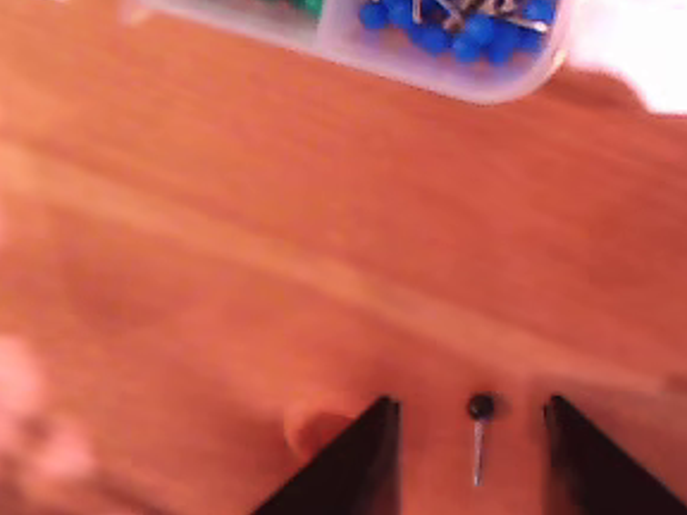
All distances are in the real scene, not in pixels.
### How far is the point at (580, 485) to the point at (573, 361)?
4.1 centimeters.

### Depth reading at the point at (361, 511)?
10.3 centimeters.

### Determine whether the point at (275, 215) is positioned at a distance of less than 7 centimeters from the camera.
No.

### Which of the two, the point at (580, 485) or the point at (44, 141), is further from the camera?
The point at (44, 141).

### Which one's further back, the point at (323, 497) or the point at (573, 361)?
The point at (573, 361).

